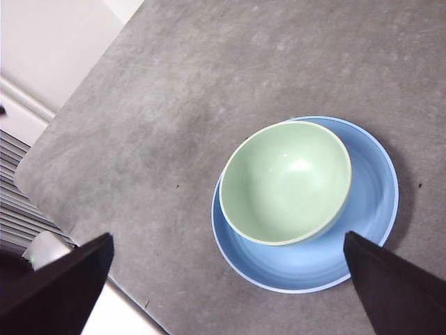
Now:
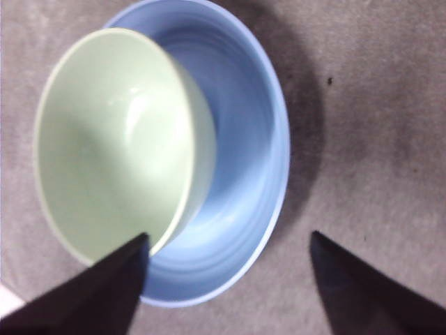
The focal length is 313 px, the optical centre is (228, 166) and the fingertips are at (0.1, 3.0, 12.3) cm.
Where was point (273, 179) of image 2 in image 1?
[375, 232]
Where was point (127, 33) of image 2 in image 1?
[315, 125]
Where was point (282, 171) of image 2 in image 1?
[386, 227]
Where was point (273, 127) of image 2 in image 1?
[381, 199]
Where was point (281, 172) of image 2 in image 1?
[385, 227]
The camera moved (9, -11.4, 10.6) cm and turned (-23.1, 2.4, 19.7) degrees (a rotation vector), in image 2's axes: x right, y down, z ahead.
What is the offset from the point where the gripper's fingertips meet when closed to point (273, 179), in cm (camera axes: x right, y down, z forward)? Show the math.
Match in image 1: (375, 232)
Lens distortion: small
Corrected for the turn = (375, 232) rotated by (23.1, -2.4, -19.7) degrees = (355, 54)
Parallax in y = 54 − 179 = -125 px
Pixels from centre = 54 − 166 = -112 px
Depth = (focal length × move down − pixels from centre × move ahead) / parallax = (313 × (-11.4) − (-112) × 10.6) / (-125) = (-3568.2 − (-1187.2)) / (-125) = -2381 / (-125) = 19.0 cm
Right of the camera = (x − centre x) × depth / focal length = (273 − 228) × 19.0 / 313 = 2.7 cm
Down from the camera = (y − centre y) × depth / focal length = (179 − 166) × 19.0 / 313 = 0.8 cm
Offset = (right, down, depth) − fingertips = (2.7, 0.8, 19.0) − (0.1, 3.0, 12.3) = (2.6, -2.2, 6.7) cm
Between the fingers? no
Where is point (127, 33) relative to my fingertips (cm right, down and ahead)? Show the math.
Match in image 1: (315, 125)
Lens distortion: small
Corrected for the turn = (315, 125) rotated by (23.1, -2.4, -19.7) degrees = (269, -46)
Parallax in x = 269 − 127 = 142 px
Pixels from centre = 269 − 228 = 41 px
Depth = (focal length × move right − pixels from centre × move ahead) / parallax = (313 × 9 − 41 × 10.6) / 142 = (2817 − 434.6) / 142 = 2382.4 / 142 = 16.8 cm
Right of the camera = (x − centre x) × depth / focal length = (127 − 228) × 16.8 / 313 = -5.4 cm
Down from the camera = (y − centre y) × depth / focal length = (33 − 166) × 16.8 / 313 = -7.1 cm
Offset = (right, down, depth) − fingertips = (-5.4, -7.1, 16.8) − (0.1, 3.0, 12.3) = (-5.5, -10.1, 4.5) cm
Between the fingers? no
